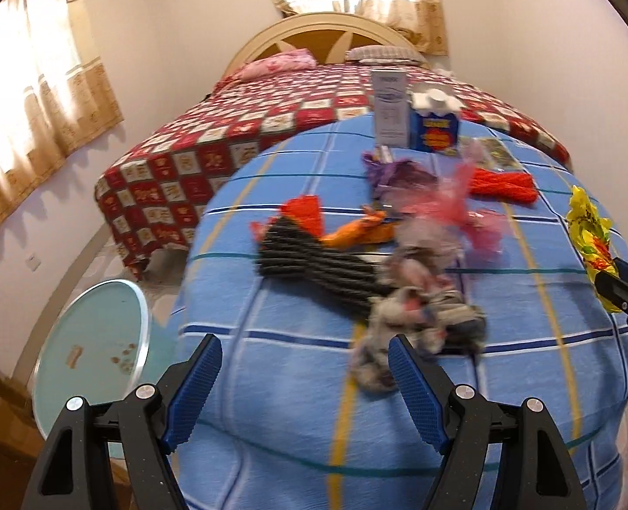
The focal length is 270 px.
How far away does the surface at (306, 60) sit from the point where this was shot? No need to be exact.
1752mm
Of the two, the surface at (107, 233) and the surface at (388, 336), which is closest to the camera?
the surface at (388, 336)
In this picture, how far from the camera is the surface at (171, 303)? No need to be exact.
1045mm
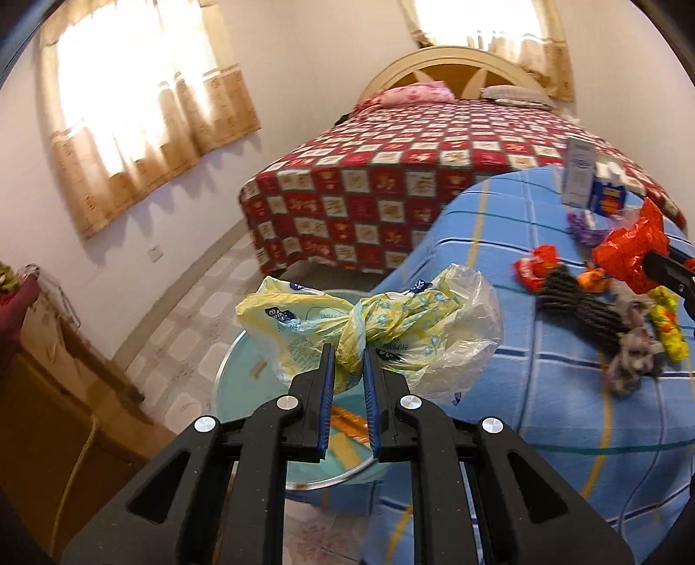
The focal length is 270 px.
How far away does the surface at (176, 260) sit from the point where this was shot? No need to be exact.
1483mm
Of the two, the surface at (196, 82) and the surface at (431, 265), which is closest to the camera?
the surface at (431, 265)
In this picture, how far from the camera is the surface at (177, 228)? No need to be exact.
1460mm
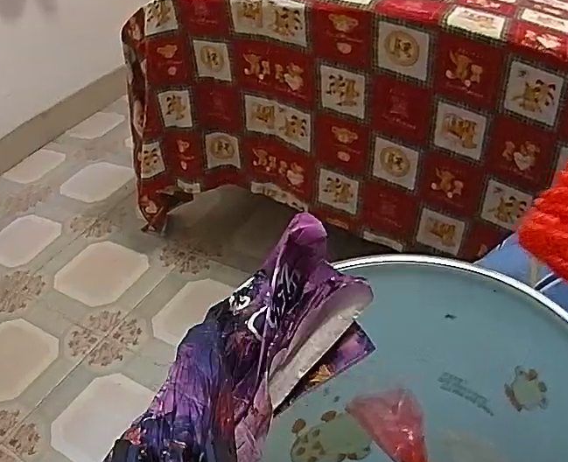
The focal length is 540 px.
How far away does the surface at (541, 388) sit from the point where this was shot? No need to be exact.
277mm
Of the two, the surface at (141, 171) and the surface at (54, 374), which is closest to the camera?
the surface at (54, 374)
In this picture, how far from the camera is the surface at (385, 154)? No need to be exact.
896mm
